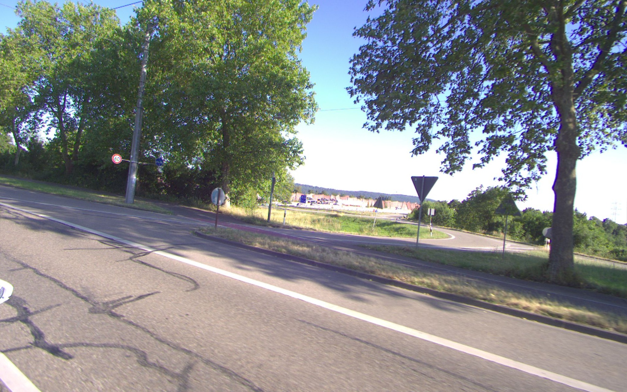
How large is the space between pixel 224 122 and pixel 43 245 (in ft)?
60.4

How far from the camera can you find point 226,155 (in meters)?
23.7

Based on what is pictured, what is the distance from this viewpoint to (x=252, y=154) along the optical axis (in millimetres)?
25594

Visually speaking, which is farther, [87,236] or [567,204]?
[567,204]

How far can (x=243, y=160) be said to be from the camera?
2347 centimetres

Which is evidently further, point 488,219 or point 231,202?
point 488,219

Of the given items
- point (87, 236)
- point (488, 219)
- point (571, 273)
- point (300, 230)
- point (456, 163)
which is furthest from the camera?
point (488, 219)

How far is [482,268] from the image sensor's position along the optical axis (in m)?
10.6

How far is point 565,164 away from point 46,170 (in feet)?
159

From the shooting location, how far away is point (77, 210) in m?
14.4

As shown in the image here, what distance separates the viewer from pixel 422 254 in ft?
41.8

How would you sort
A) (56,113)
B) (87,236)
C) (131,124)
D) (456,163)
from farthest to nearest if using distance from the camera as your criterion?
1. (56,113)
2. (131,124)
3. (456,163)
4. (87,236)

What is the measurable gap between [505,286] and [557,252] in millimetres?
2938

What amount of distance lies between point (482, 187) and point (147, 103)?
65.3 meters

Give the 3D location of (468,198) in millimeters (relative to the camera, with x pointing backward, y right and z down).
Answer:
(-71568, 34065, -1441)

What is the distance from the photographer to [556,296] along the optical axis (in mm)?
7652

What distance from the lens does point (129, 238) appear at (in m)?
8.58

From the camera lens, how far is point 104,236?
8.45 m

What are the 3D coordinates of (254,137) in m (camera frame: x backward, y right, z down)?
(-23.76, -4.45, -4.77)

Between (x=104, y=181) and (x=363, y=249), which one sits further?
(x=104, y=181)

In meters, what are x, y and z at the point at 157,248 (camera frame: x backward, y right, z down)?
(-7.75, -3.79, 1.01)

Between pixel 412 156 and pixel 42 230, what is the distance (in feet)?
39.5

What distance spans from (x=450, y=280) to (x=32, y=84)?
44986mm
